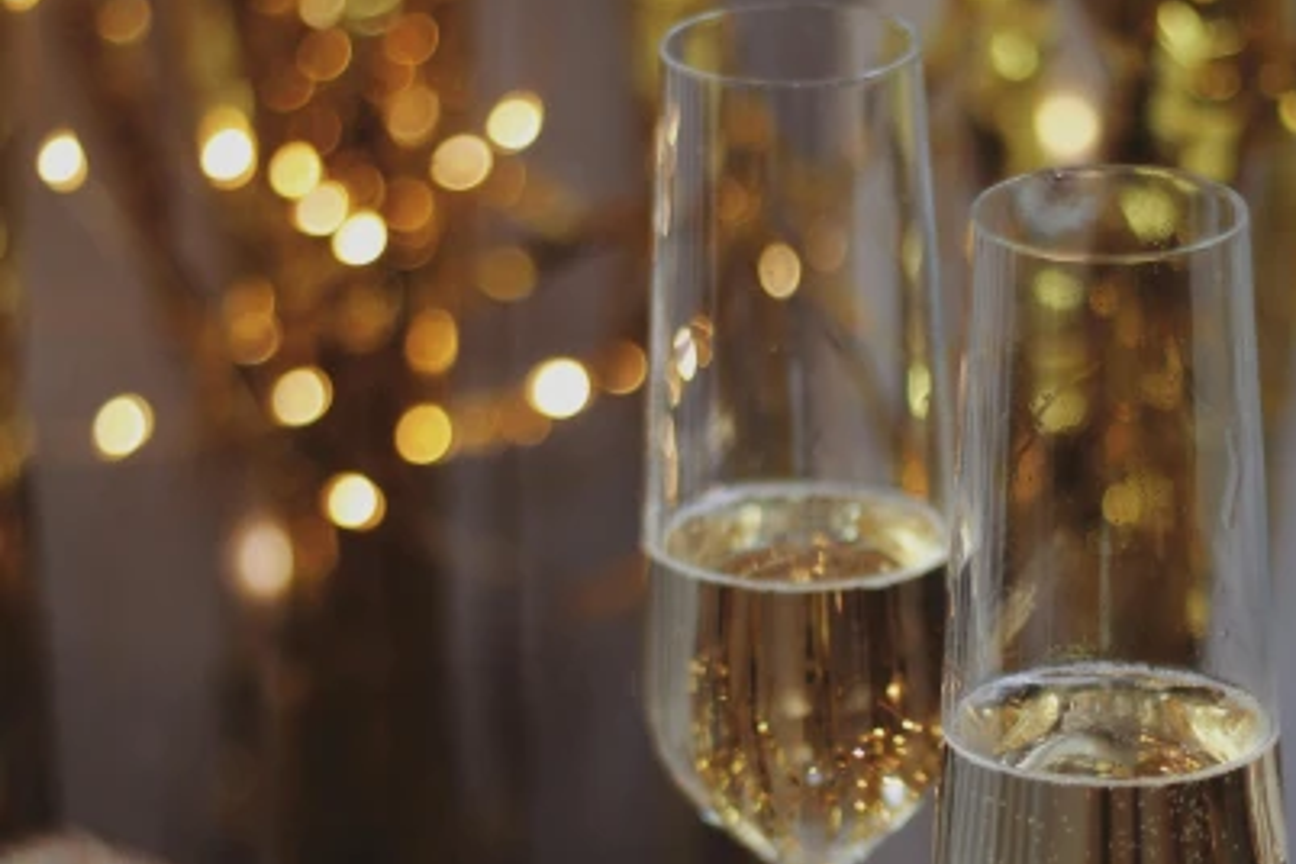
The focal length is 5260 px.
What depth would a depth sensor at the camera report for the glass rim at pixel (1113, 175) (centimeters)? 83.3cm.
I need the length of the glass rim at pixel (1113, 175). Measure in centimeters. 4.3cm.
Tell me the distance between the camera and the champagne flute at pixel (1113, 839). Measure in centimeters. 81.1cm.
